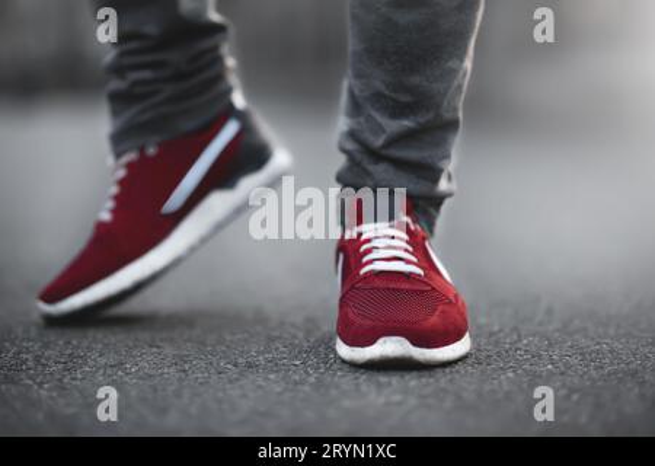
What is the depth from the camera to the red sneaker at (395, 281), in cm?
162.5
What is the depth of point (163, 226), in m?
1.838
